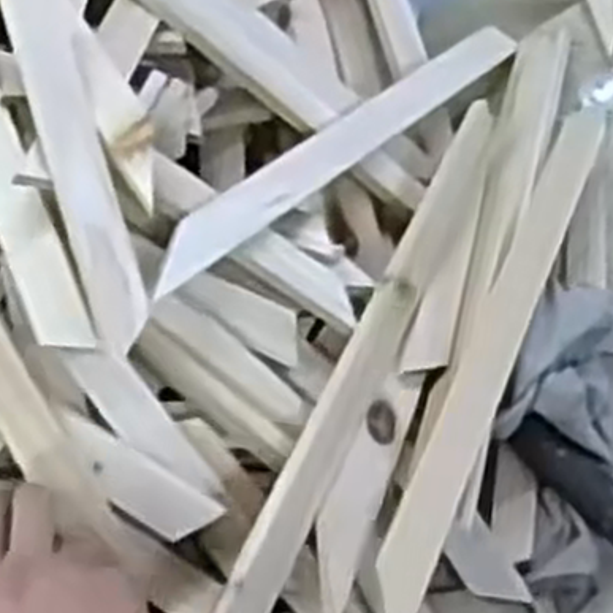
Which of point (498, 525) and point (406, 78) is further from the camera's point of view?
point (406, 78)

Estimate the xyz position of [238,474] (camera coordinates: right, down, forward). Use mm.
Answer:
(-36, 89, 667)

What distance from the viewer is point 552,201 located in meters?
0.775

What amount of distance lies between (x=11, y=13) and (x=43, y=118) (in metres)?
0.061

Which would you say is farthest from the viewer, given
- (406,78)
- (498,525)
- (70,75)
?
(406,78)

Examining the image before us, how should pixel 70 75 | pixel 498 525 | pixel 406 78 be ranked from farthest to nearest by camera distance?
1. pixel 406 78
2. pixel 498 525
3. pixel 70 75

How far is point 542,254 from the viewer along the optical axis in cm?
75.1

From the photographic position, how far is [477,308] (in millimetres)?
726

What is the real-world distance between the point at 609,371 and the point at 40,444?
0.342 m

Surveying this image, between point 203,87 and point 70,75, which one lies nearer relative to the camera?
point 70,75

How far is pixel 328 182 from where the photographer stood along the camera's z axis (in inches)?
28.98

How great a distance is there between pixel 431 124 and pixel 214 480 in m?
0.306

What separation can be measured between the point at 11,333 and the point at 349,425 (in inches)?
7.10

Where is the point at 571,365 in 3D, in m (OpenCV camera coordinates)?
(0.156, 0.034, 0.732)

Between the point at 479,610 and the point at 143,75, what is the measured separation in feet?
1.198

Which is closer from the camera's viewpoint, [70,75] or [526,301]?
[70,75]

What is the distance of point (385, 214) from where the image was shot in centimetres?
78.5

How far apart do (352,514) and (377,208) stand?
0.735 feet

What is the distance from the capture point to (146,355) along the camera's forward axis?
2.141 ft

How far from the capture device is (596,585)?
0.739 m

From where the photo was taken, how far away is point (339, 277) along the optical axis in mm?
698

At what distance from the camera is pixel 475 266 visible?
75.4 cm

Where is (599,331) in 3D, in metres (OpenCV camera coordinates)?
(0.175, 0.015, 0.739)
